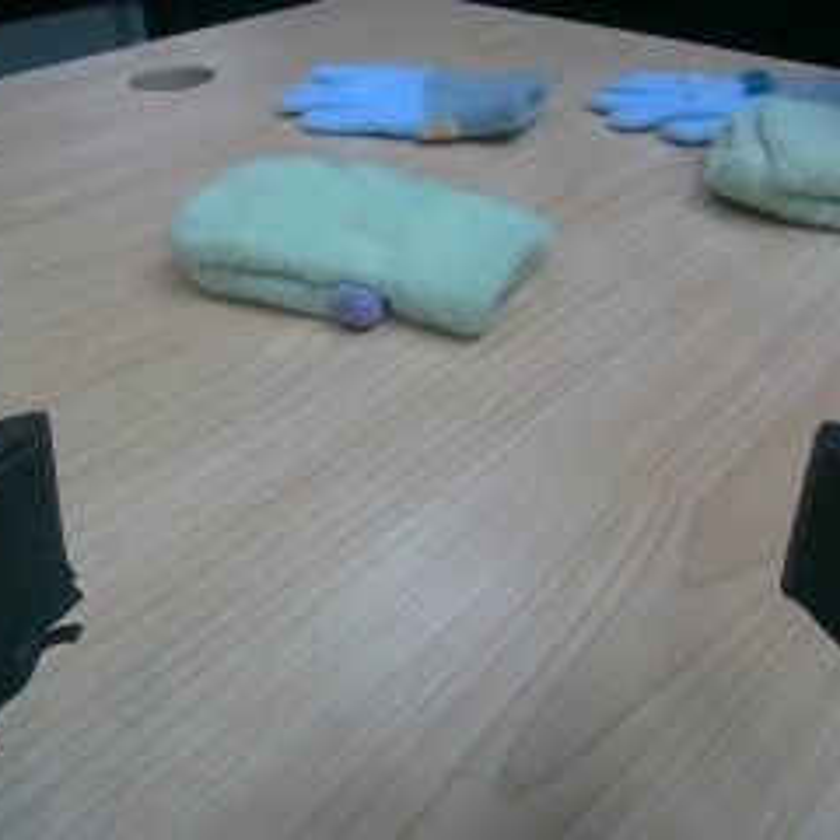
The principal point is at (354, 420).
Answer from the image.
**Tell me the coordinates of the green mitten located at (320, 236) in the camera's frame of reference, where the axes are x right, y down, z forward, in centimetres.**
(-1.0, -5.7, 23.6)

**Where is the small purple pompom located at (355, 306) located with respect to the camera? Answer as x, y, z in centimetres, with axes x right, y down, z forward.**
(0.0, -3.4, 22.5)

